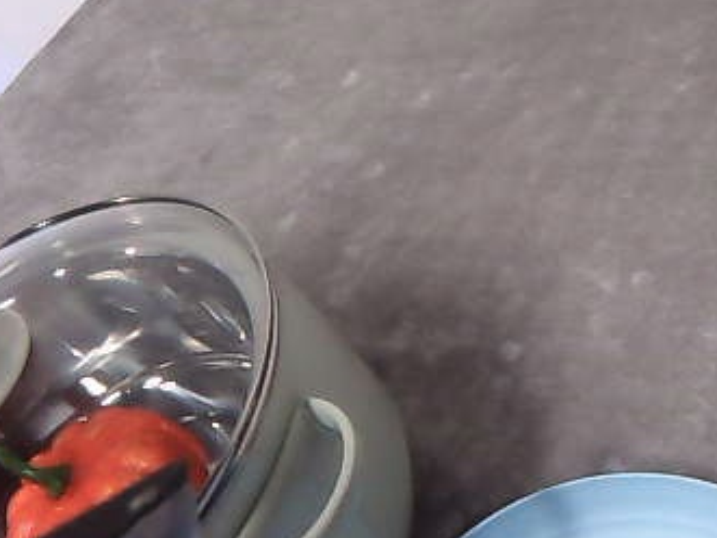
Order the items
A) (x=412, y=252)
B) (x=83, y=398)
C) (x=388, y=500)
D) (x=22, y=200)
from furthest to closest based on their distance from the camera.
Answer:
(x=22, y=200) > (x=412, y=252) > (x=83, y=398) > (x=388, y=500)

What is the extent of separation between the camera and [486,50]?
65.6 centimetres

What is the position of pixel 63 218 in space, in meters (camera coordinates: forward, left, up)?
(0.457, 0.130, 0.022)

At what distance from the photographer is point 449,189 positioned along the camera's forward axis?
579mm

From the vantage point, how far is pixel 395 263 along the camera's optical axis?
556 mm

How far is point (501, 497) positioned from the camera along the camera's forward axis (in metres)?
0.42

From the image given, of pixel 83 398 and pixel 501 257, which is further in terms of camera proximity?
pixel 501 257

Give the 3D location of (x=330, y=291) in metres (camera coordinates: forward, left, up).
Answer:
(0.568, 0.016, -0.013)

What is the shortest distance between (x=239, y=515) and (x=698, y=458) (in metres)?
0.19

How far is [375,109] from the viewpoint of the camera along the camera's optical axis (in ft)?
2.20

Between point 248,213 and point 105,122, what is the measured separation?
24.8 centimetres

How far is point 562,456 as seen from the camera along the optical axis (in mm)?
421

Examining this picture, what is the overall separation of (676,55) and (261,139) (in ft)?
0.98

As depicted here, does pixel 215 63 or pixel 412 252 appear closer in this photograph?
pixel 412 252

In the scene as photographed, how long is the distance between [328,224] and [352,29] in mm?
216

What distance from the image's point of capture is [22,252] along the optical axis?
45.8cm

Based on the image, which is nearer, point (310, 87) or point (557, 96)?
point (557, 96)

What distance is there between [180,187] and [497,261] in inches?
11.33

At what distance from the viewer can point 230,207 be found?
2.212ft

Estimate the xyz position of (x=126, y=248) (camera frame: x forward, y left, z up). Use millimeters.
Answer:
(453, 103, 9)

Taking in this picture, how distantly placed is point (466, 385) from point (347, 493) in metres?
0.17

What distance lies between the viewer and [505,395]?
457 mm

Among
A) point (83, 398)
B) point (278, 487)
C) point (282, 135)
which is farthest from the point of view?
point (282, 135)
